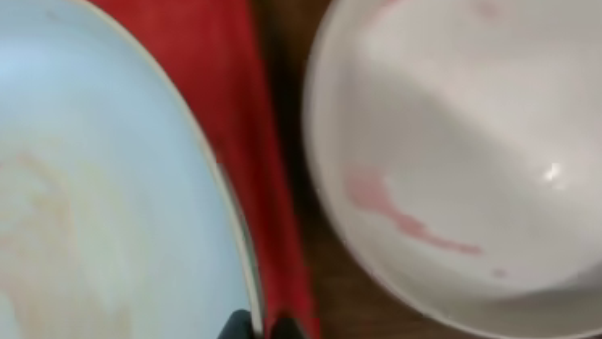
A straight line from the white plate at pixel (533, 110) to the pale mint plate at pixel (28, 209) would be 21 cm long.
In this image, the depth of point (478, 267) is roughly 24 cm.
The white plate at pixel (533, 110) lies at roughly 24 cm from the camera.
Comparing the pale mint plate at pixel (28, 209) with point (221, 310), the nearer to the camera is point (221, 310).
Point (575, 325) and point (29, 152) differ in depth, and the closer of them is point (29, 152).
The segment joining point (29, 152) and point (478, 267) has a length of 19 cm.
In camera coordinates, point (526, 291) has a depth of 24 cm.
